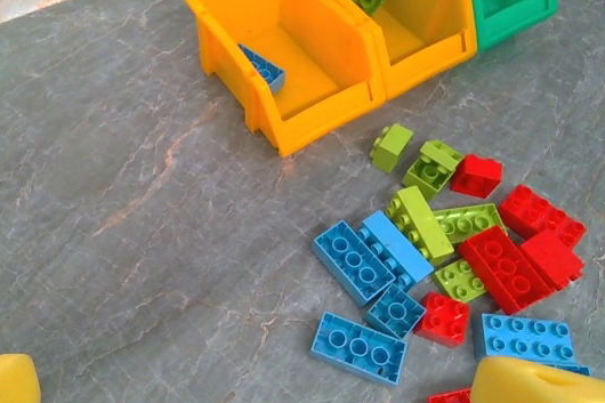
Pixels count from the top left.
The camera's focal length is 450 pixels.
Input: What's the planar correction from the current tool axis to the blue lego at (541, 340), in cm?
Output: The sideways and vertical offset from the gripper's axis to the blue lego at (541, 340) is 21.4 centimeters to the right and 16.0 centimeters down.
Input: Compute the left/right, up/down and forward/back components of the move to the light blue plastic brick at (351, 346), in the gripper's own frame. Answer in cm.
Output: Using the gripper's own axes, the move from the fingertips to the light blue plastic brick at (351, 346) is 7.1 centimeters to the right, 16.0 centimeters down and 18.3 centimeters forward.
